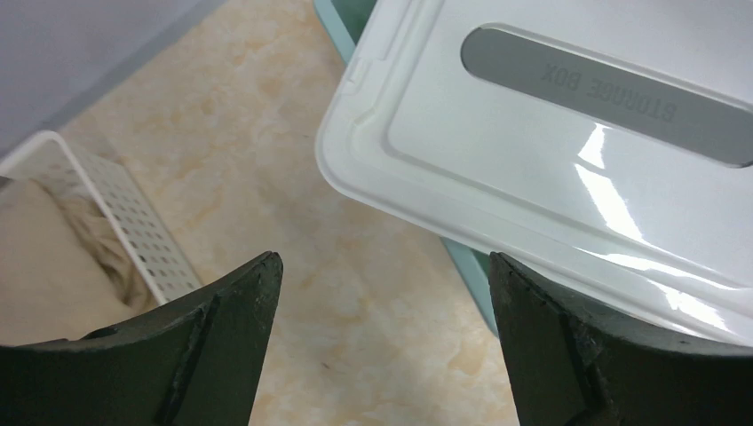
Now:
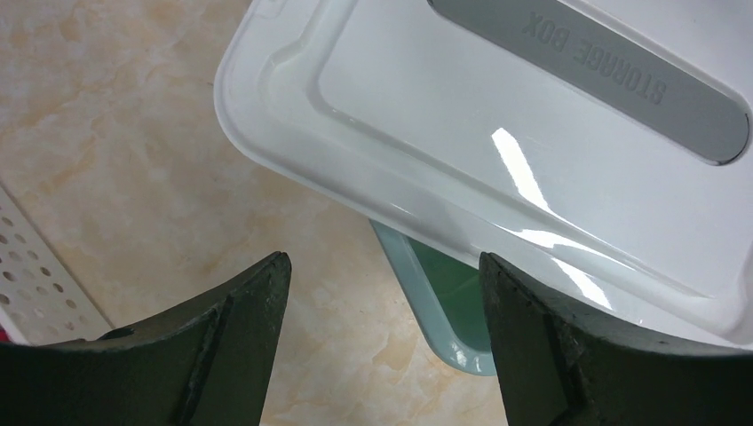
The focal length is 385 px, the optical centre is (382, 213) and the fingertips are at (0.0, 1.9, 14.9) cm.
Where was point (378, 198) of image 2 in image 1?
[443, 218]
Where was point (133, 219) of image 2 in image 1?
[249, 245]
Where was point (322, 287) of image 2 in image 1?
[400, 298]
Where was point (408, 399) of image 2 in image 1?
[482, 404]
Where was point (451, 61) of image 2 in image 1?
[488, 110]
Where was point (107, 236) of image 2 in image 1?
[230, 259]
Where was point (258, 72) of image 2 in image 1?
[346, 132]
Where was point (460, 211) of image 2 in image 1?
[512, 226]
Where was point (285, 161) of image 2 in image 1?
[366, 193]
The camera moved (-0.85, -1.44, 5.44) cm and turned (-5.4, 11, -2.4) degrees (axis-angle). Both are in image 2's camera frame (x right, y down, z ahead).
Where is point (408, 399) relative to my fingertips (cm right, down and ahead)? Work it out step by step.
Same point in image 1: (482, 404)
Lens distortion: small
Without the rotation = (482, 404) rotated by (5.4, -11, 2.4) degrees = (397, 358)
Shift in y = 358 − 399 = -41 px
Pixels from centre = 358 − 213 = 145 px
Depth = (focal length × move down − pixels from centre × move ahead) ÷ shift = (385 × (-1.44) − 145 × 5.44) ÷ (-41) = (-554.4 − 788.8) ÷ (-41) = -1343.2 ÷ (-41) = 32.8 cm
Right of the camera ≈ 2.2 cm
Down from the camera ≈ 16.0 cm
Offset = (right, down, depth) − fingertips = (2.2, 16.0, 32.8) − (0.0, 1.9, 14.9) = (2.2, 14.1, 17.9) cm
Between the fingers? no
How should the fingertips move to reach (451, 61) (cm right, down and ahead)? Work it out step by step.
Same point in image 1: (488, 110)
Lens distortion: small
Without the rotation = (488, 110) rotated by (5.4, -11, 2.4) degrees = (418, 77)
Shift in x = 418 − 451 = -33 px
Pixels from centre = 418 − 382 = 36 px
Depth = (focal length × move right − pixels from centre × move ahead) ÷ shift = (385 × (-0.85) − 36 × 5.44) ÷ (-33) = (-327.25 − 195.84) ÷ (-33) = -523.09 ÷ (-33) = 15.9 cm
Right of the camera = (x − centre x) × depth ÷ focal length = (451 − 382) × 15.9 ÷ 385 = 2.8 cm
Down from the camera = (y − centre y) × depth ÷ focal length = (61 − 213) × 15.9 ÷ 385 = -6.3 cm
Offset = (right, down, depth) − fingertips = (2.8, -6.3, 15.9) − (0.0, 1.9, 14.9) = (2.8, -8.2, 1.0) cm
Between the fingers? no
